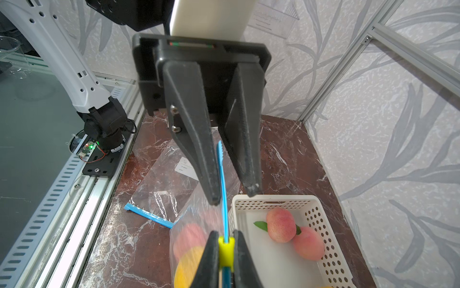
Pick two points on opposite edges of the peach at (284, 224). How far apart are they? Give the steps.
Real size ≈ 6.8 cm
Opposite edges: (267, 226), (295, 223)
Size in the image = sqrt((295 - 267)^2 + (226 - 223)^2) = 28 px
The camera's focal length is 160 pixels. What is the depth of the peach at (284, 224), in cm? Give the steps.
Distance = focal length * real size / size in the image = 160 * 6.8 / 28 = 38.9 cm
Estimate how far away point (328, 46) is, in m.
0.601
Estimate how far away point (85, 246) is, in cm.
33.9
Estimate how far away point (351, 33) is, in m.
0.569
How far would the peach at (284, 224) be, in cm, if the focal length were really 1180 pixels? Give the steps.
Distance = focal length * real size / size in the image = 1180 * 6.8 / 28 = 286.6 cm
